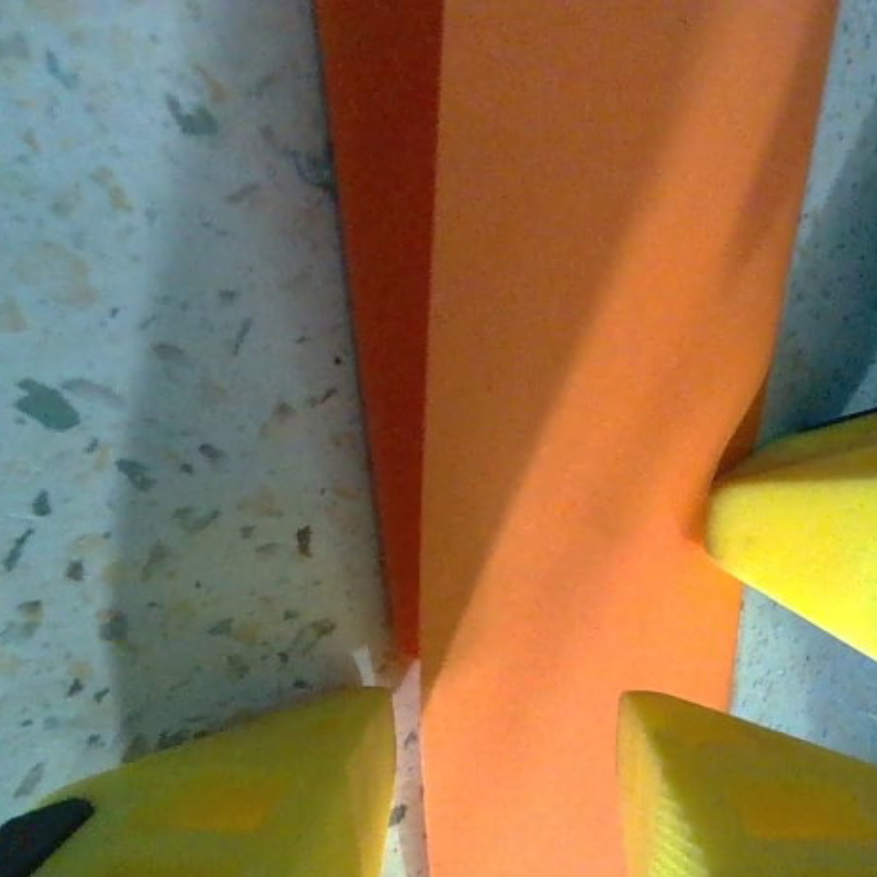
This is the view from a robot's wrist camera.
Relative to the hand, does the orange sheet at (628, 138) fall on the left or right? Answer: right
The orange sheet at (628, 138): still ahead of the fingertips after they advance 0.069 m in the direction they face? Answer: no
